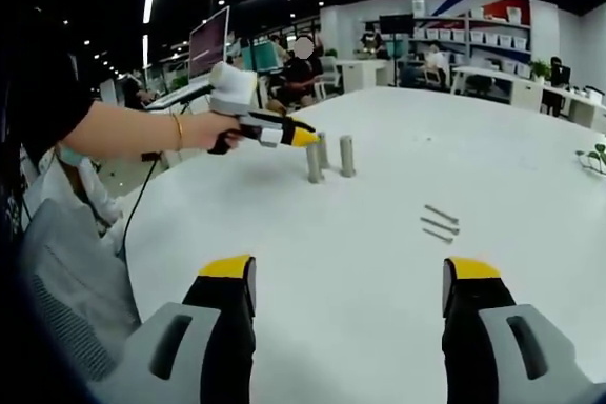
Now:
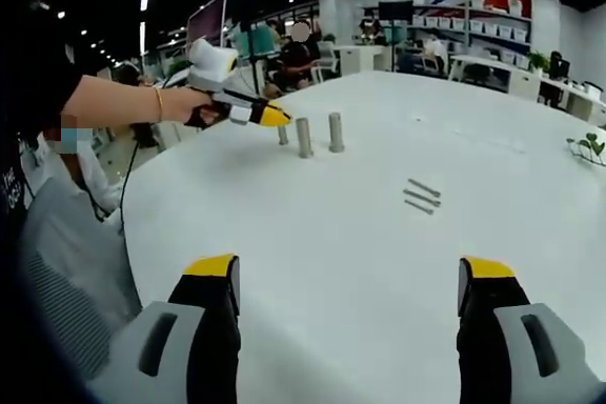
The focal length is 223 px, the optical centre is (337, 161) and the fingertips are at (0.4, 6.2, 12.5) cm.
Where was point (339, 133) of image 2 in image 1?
[350, 157]
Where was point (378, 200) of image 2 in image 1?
[395, 229]
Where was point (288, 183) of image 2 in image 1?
[300, 208]
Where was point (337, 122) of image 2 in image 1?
[348, 146]
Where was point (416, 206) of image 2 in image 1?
[435, 235]
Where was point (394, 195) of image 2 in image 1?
[410, 221]
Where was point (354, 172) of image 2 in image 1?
[368, 196]
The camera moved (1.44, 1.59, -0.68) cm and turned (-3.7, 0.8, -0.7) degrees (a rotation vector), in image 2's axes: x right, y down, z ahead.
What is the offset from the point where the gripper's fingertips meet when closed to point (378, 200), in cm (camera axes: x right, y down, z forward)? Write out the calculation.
Same point in image 1: (395, 229)
Lens distortion: too large to triangulate
Depth by eye ≈ 26.9 cm
Right of the camera ≈ 5.0 cm
Down from the camera ≈ 4.9 cm
Offset = (right, down, depth) − fingertips = (5.0, 4.9, 26.9) − (0.4, 6.2, 12.5) = (4.6, -1.3, 14.4) cm
Between the fingers? no
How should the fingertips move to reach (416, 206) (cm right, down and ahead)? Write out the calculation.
Same point in image 1: (435, 235)
Lens distortion: too large to triangulate
Depth by eye ≈ 25.3 cm
Right of the camera ≈ 9.5 cm
Down from the camera ≈ 5.5 cm
Offset = (right, down, depth) − fingertips = (9.5, 5.5, 25.3) − (0.4, 6.2, 12.5) = (9.1, -0.7, 12.8) cm
Between the fingers? no
